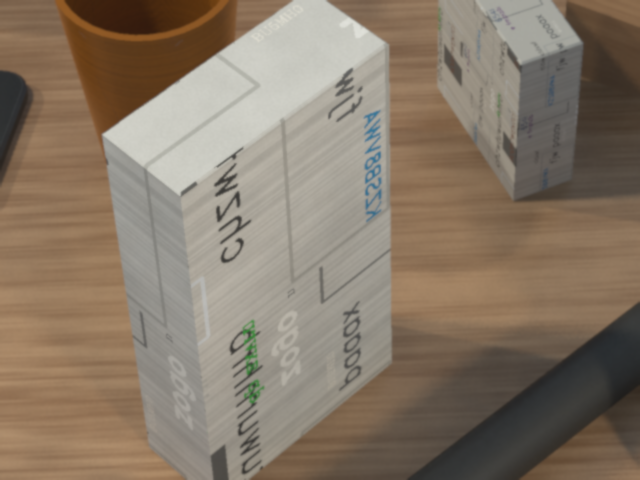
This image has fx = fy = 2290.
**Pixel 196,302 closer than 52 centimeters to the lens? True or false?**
False

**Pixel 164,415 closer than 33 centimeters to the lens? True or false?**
False

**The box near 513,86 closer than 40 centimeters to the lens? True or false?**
False

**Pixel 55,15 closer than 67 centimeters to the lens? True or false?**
False

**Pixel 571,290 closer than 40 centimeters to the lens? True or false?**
False

